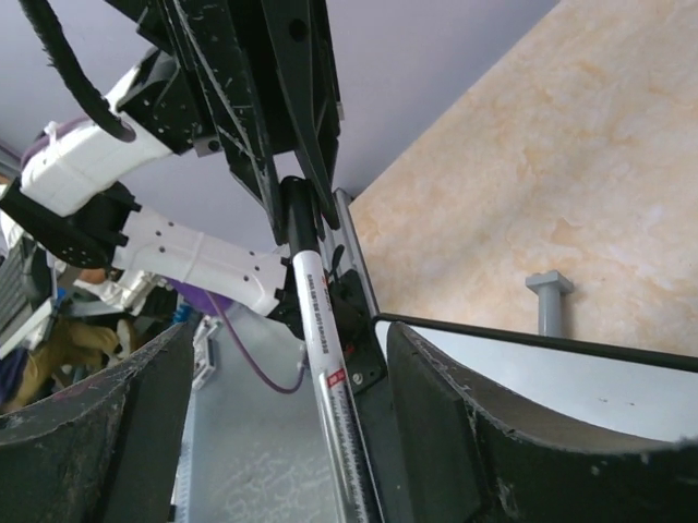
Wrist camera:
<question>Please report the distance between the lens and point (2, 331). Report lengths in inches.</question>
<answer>34.6in</answer>
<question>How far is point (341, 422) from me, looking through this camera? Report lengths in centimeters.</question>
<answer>12.5cm</answer>
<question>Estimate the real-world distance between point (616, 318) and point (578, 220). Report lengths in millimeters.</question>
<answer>115mm</answer>
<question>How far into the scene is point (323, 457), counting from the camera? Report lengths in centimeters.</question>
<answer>60.2cm</answer>
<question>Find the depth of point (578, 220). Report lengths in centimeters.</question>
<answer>50.1cm</answer>
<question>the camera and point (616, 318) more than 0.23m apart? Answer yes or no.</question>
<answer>yes</answer>
